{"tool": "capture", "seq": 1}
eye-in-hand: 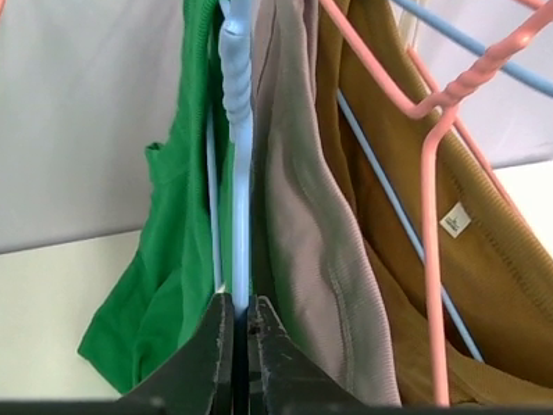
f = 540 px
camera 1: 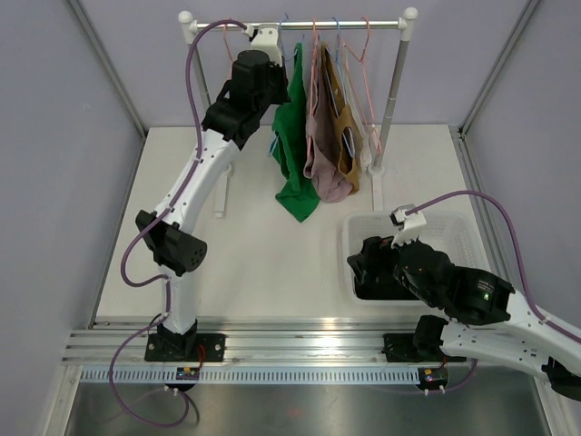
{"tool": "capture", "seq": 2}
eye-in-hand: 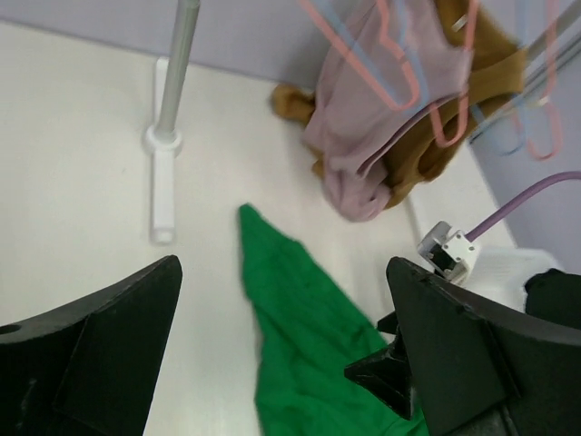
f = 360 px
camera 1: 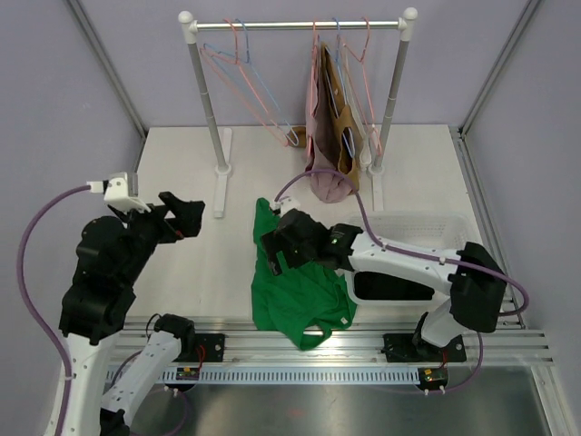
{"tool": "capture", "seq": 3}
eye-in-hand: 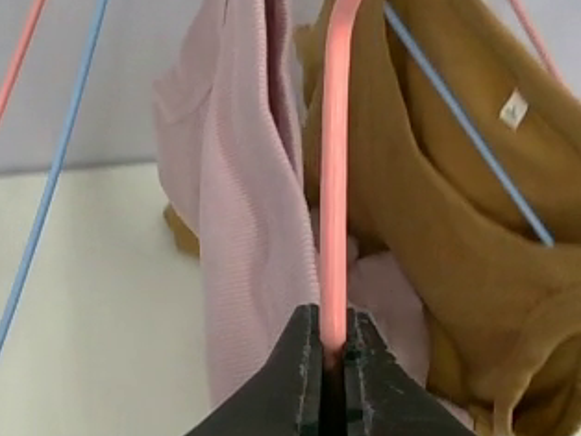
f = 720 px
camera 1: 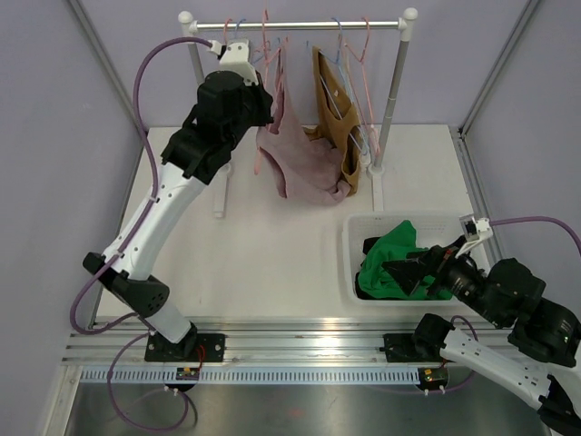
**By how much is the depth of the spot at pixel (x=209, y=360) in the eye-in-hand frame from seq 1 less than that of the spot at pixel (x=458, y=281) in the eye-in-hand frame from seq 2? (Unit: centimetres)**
20.5 cm.

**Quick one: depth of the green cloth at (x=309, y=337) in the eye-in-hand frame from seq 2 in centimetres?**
Approx. 49.4 cm.

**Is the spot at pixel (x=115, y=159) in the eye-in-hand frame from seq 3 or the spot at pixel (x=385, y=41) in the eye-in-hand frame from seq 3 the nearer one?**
The spot at pixel (x=385, y=41) in the eye-in-hand frame from seq 3.

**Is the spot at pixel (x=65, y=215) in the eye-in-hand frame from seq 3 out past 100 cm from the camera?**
No.

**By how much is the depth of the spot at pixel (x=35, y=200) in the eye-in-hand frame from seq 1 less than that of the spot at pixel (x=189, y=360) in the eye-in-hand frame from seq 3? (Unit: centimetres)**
10.1 cm.

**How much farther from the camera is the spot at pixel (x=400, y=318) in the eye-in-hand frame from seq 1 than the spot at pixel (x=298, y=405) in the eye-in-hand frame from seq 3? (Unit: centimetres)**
21.1 cm.

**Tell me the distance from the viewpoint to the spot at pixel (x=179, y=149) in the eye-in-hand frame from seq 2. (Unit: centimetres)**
Approx. 58.2 cm.

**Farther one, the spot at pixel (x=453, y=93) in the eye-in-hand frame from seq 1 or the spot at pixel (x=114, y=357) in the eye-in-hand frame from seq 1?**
The spot at pixel (x=114, y=357) in the eye-in-hand frame from seq 1.

